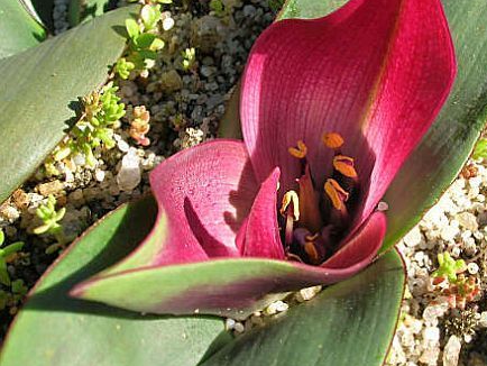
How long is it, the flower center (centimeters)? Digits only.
2.0
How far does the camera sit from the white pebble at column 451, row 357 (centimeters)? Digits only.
18.9
